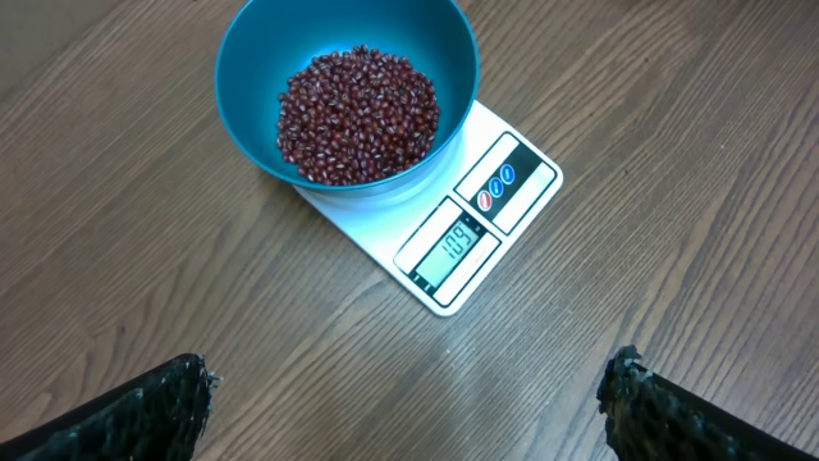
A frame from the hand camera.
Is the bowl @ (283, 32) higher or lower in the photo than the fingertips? higher
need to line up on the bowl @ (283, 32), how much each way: 9.3 cm to the left, 7.0 cm up
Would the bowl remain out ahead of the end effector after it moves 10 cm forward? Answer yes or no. yes
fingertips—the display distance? approx. 22.5 cm
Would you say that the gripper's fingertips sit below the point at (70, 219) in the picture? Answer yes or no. yes
